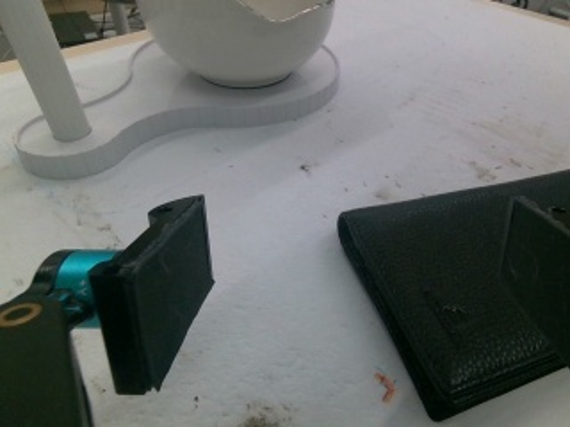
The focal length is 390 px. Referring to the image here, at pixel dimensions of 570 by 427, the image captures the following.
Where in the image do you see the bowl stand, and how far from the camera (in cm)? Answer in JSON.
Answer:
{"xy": [173, 107], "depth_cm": 26.3}

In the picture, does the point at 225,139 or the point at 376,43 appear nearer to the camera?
the point at 225,139

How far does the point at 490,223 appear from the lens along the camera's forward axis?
0.183 metres

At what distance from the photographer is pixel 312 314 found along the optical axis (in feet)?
0.538

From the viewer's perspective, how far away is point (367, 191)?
224 mm

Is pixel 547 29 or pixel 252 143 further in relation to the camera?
pixel 547 29

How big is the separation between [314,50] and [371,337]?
20.6 centimetres

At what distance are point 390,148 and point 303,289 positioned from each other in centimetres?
13.1

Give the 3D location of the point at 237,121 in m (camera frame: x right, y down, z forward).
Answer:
(-0.032, -0.063, 0.270)

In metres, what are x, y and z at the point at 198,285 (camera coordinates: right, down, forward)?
(-0.021, 0.018, 0.098)

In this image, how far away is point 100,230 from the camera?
0.198m

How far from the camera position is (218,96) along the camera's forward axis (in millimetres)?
276

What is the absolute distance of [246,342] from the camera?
155 millimetres

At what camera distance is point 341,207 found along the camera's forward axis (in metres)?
0.214

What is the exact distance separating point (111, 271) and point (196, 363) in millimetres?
90

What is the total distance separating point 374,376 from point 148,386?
96 millimetres

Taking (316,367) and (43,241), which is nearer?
(316,367)

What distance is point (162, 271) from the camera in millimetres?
81
